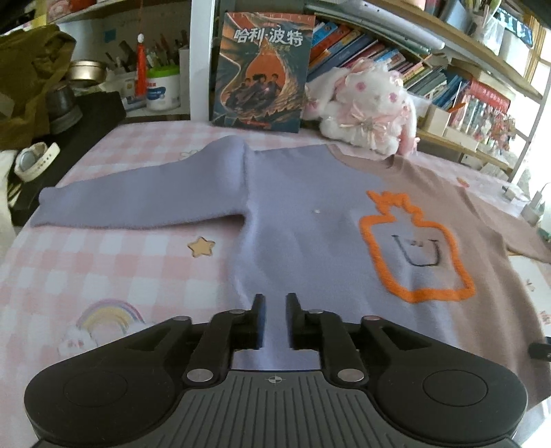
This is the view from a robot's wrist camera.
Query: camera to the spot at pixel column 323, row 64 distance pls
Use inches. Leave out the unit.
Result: 17.5
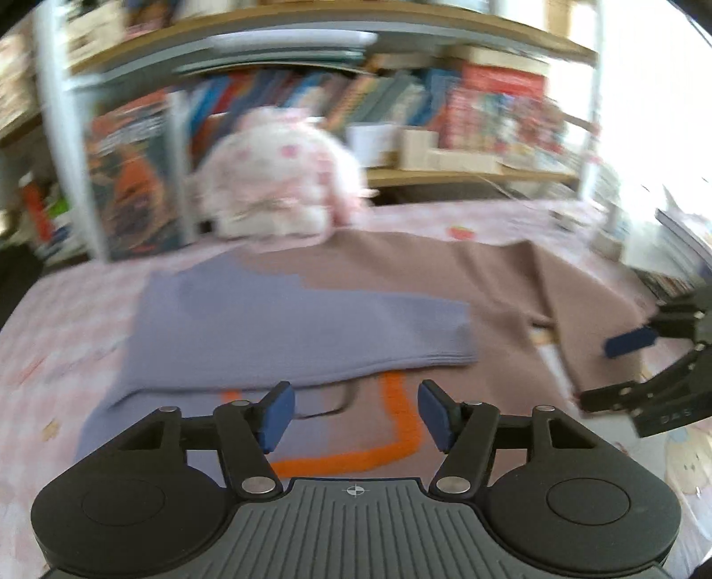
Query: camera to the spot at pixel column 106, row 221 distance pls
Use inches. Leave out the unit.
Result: 15.2
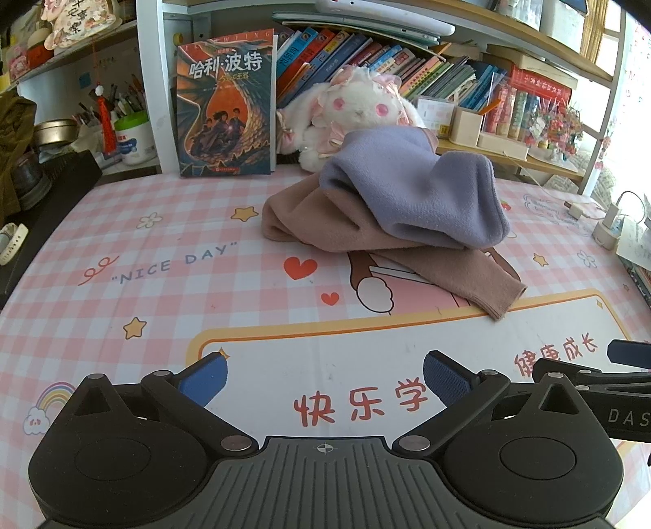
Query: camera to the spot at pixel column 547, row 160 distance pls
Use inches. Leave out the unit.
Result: 20.8
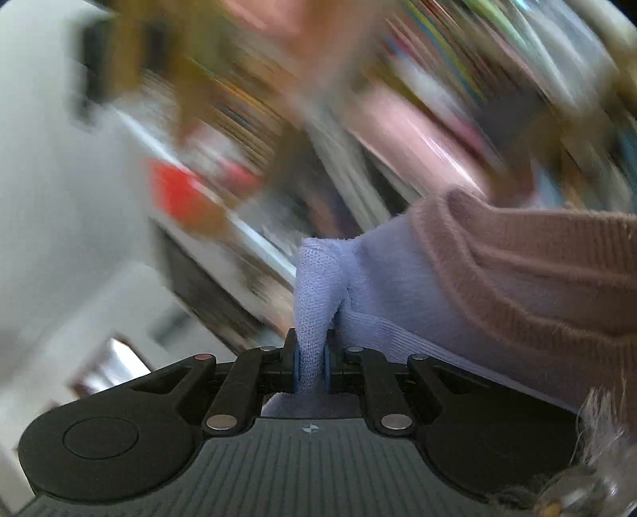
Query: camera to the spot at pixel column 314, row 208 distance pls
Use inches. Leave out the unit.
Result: 21.6
